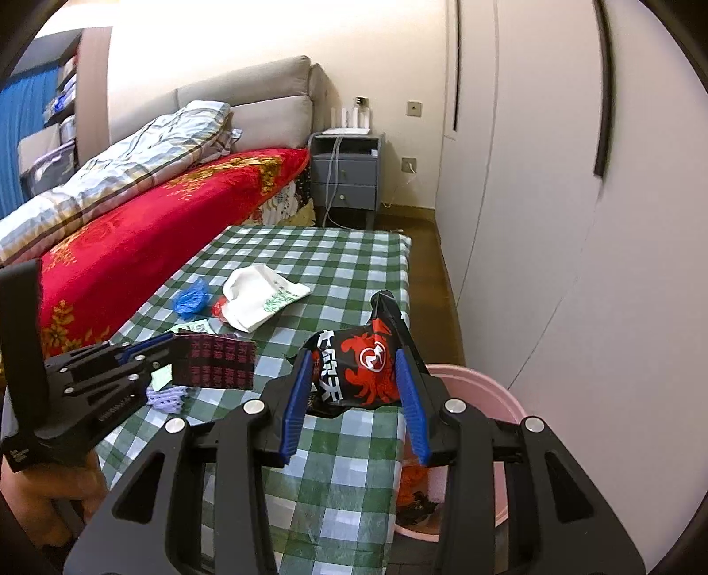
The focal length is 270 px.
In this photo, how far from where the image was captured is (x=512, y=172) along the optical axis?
433 millimetres

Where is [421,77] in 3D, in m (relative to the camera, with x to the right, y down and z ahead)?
(0.380, -1.180, 1.122)

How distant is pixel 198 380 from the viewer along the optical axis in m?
0.196

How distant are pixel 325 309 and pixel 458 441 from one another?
36.5 cm

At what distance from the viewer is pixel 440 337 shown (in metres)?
0.831

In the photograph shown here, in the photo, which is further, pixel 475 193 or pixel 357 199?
pixel 357 199

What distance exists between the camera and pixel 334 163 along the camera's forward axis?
3.851 feet

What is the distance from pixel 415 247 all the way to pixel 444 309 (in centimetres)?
47.5

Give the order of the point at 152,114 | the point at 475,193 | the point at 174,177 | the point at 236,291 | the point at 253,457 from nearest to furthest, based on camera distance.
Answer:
the point at 253,457
the point at 236,291
the point at 475,193
the point at 174,177
the point at 152,114

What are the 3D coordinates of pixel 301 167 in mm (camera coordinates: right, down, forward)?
(-232, -556, 1118)

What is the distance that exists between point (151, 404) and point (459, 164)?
3.640 ft

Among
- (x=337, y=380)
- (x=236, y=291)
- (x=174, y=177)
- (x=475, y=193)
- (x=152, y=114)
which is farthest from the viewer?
(x=152, y=114)

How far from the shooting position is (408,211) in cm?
159.7

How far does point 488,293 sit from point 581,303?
1.100 ft

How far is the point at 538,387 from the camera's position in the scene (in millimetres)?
294

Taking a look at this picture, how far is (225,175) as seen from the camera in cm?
75.8

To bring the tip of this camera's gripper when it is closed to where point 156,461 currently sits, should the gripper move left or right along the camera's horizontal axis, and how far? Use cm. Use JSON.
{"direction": "left", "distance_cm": 5.3}

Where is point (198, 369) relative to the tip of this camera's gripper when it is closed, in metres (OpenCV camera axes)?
(-0.131, 0.029, 0.066)

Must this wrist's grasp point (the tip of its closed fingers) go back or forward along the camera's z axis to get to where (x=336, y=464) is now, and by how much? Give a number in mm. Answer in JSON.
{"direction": "forward", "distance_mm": 98}

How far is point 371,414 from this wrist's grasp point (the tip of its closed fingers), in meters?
0.178

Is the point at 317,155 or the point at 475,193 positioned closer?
the point at 475,193

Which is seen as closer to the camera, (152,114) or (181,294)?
(181,294)

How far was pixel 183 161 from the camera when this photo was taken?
0.823 m

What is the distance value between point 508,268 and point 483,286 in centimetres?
14.7

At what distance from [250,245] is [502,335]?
580 millimetres

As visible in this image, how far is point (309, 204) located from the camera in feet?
4.092

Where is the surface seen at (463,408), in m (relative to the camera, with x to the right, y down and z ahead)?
(0.033, 0.035, 0.071)
